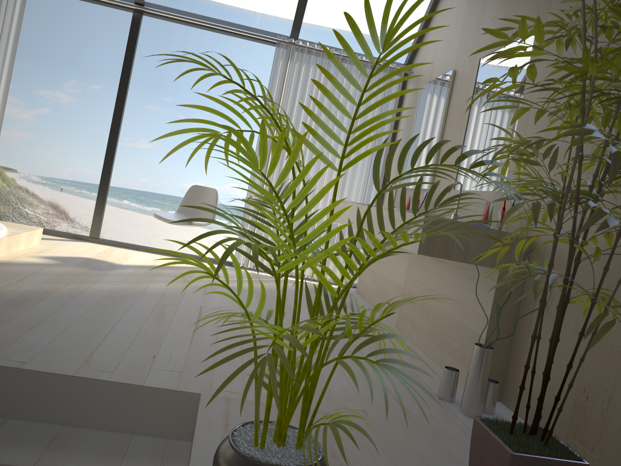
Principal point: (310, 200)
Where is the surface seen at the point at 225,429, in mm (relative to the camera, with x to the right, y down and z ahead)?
(-263, 705, 1658)

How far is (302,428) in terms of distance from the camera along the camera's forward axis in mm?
1176

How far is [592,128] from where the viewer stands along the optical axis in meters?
1.03

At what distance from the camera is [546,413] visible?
2138 millimetres

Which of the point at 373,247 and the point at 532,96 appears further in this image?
the point at 373,247

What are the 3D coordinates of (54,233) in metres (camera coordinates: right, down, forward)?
(-2.21, 0.29, 4.63)

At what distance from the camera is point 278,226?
1139mm

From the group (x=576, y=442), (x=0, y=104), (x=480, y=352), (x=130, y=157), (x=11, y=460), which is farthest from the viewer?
(x=130, y=157)

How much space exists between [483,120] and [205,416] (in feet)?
7.77

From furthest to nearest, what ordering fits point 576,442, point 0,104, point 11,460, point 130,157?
1. point 130,157
2. point 0,104
3. point 576,442
4. point 11,460

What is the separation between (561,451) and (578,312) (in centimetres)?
89

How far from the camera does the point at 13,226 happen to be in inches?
155

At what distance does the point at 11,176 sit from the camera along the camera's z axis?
516 inches

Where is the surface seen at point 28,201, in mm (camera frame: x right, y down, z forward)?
(-7043, 9, 13394)

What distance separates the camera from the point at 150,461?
1.71m

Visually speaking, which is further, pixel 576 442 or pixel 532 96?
pixel 532 96

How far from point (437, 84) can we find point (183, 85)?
11.7 m

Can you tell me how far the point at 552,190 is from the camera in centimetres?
141

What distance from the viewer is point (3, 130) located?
12868 mm

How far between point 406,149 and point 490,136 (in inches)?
80.8

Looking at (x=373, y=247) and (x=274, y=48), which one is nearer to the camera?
(x=373, y=247)

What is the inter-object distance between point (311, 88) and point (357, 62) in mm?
3851

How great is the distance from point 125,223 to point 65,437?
43.9ft
